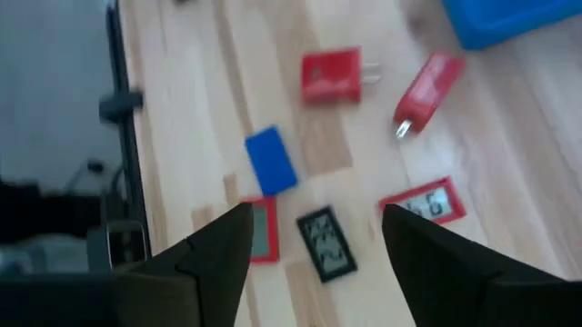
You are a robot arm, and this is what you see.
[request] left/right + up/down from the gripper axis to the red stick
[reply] Right 3.8 inches, up 1.3 inches.
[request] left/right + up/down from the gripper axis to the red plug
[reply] Right 1.0 inches, up 1.5 inches.
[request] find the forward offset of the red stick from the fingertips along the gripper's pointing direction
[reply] 5.6 inches.
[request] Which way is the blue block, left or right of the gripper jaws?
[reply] Left.
